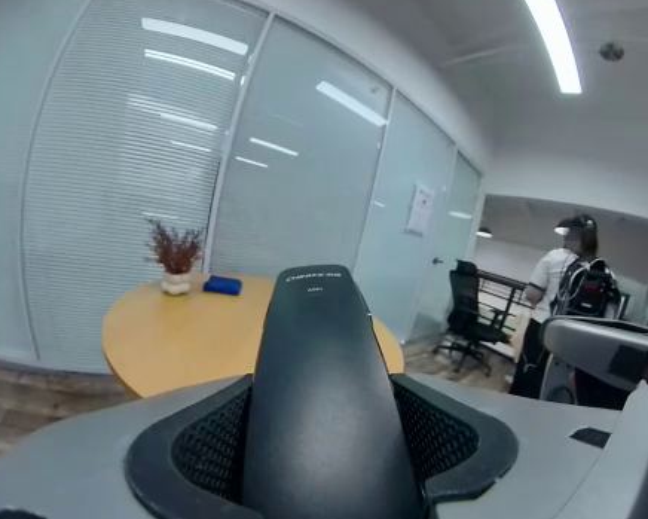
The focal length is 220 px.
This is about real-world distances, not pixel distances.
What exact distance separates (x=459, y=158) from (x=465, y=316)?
1.73 metres

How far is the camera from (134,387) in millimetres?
291

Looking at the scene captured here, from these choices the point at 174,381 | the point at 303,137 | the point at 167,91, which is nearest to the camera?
the point at 174,381

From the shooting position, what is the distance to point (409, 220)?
1969 millimetres

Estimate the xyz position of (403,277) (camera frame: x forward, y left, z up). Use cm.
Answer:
(212.1, -77.5, -17.2)

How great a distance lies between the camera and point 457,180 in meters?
2.27

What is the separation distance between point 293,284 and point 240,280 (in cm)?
93.9

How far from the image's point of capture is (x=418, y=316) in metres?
2.47

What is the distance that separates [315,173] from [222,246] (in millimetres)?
728

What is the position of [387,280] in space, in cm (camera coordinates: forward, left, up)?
(199.3, -57.4, -18.8)

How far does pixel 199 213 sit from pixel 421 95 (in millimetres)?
2070

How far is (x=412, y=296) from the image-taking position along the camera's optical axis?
7.536 ft

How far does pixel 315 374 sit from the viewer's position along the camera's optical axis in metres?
0.08

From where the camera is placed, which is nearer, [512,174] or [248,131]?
[248,131]

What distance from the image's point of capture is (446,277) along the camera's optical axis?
103.18 inches

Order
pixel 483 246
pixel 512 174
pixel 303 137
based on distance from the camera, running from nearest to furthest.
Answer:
pixel 303 137 → pixel 512 174 → pixel 483 246

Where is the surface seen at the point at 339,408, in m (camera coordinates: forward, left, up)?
(0.070, -0.006, -0.052)

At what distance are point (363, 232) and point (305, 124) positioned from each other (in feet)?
2.86

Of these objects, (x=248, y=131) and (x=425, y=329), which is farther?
(x=425, y=329)

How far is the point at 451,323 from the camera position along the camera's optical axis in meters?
2.19

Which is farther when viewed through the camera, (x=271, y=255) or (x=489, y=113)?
(x=489, y=113)

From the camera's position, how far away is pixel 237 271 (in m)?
1.27

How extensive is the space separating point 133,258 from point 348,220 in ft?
4.46
